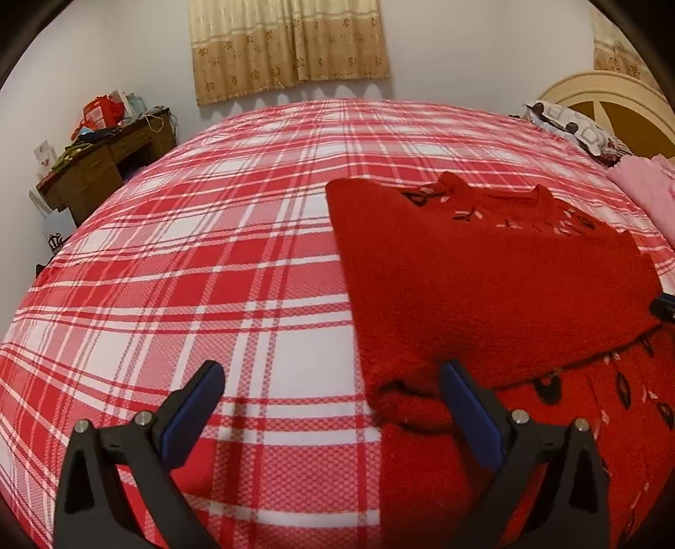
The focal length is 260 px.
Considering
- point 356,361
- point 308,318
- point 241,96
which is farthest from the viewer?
point 241,96

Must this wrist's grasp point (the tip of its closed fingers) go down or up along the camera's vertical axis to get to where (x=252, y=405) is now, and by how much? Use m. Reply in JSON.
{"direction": "down", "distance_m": 0.022}

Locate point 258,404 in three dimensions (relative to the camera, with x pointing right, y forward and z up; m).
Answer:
(-0.034, 0.113, -0.056)

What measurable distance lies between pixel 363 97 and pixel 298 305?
6.400ft

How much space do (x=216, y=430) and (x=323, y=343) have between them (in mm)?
73

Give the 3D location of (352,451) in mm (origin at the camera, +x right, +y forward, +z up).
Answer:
(10, 94, -69)

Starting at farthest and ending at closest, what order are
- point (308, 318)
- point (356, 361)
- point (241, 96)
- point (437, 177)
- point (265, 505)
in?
1. point (241, 96)
2. point (437, 177)
3. point (308, 318)
4. point (356, 361)
5. point (265, 505)

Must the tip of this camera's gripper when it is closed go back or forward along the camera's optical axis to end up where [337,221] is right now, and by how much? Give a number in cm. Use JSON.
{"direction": "forward", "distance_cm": 2.8}

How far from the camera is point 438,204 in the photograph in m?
0.211

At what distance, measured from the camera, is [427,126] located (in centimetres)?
46.6

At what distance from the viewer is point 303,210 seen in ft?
0.746

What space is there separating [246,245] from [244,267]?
2.8 cm

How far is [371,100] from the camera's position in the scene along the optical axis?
2.767 ft

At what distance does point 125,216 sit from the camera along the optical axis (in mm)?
274

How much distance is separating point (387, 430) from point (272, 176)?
0.298 metres

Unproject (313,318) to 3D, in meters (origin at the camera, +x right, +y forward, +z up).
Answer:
(-0.009, 0.146, -0.017)

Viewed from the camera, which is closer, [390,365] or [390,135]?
[390,365]

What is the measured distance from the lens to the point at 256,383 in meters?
0.121

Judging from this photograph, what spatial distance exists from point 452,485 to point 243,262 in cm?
18.9

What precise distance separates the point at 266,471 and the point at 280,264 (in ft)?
0.435

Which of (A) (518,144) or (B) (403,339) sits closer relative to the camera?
(B) (403,339)

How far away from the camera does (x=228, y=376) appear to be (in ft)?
0.407

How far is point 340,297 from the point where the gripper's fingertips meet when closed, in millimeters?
38

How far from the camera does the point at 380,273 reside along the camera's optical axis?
0.408 ft

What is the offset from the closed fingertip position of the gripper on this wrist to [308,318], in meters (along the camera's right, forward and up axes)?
(-0.012, 0.016, 0.018)

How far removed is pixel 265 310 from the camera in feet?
0.502
